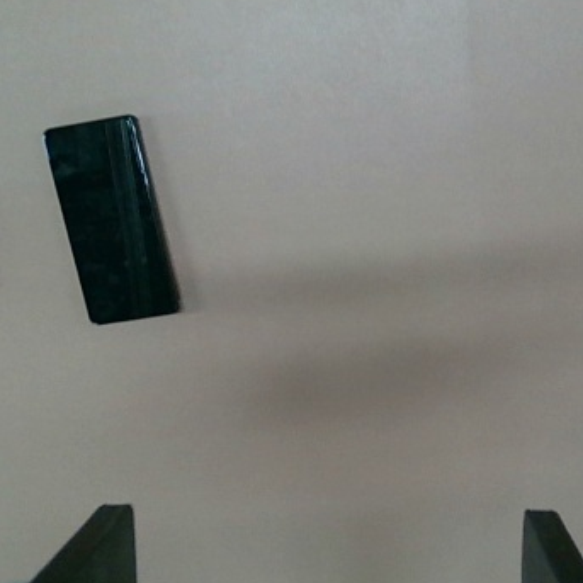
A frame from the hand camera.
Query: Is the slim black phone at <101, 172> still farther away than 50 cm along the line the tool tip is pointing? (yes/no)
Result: no
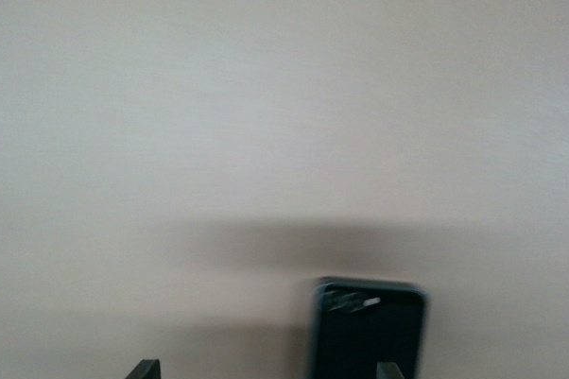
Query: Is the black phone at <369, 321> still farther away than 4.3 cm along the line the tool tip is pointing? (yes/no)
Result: yes
